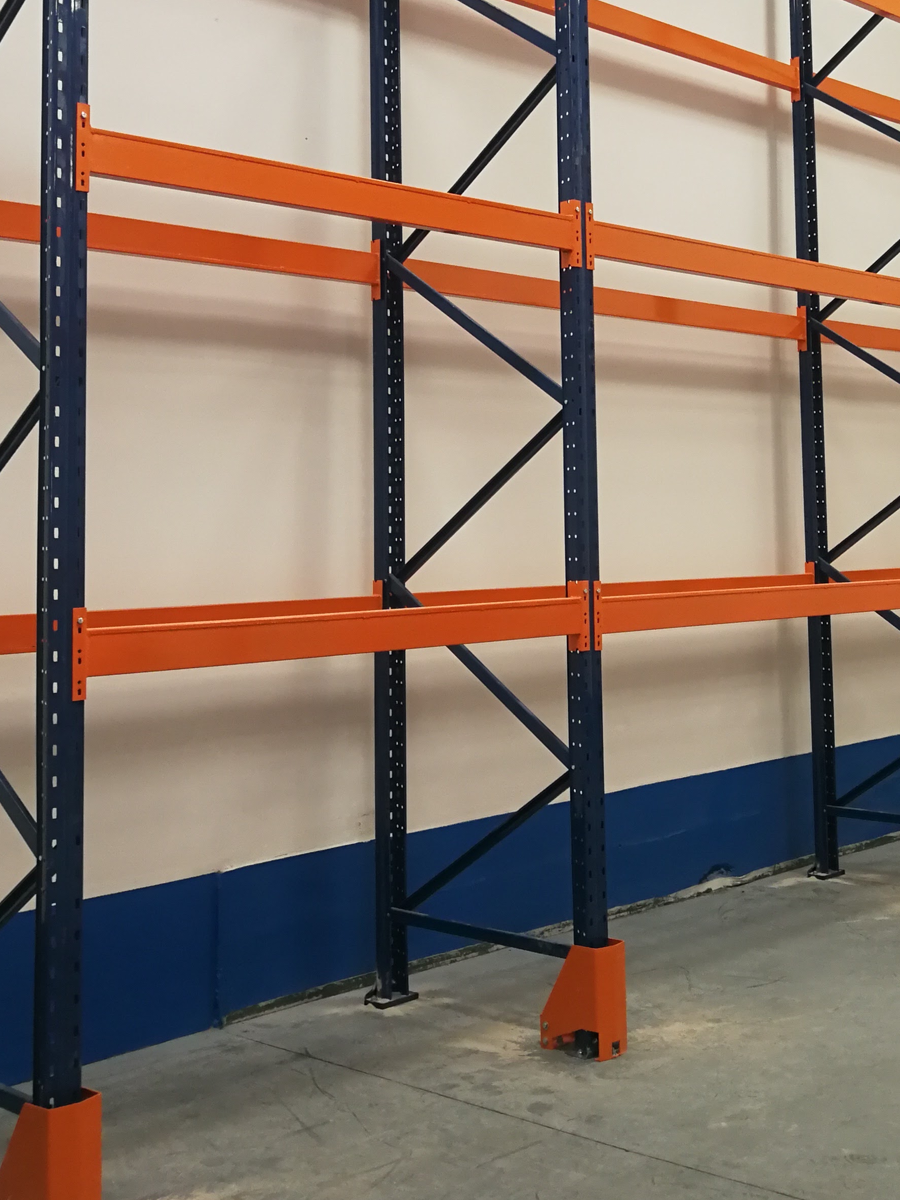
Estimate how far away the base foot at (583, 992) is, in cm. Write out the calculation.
Edges: (610, 939), (610, 1059)
True span ≈ 38.7 cm
Apparent span = 1059 − 939 = 120 px
Focal length ≈ 1570 px
Depth = focal length × true span ÷ apparent span = 1570 × 38.7 ÷ 120 = 506.3 cm
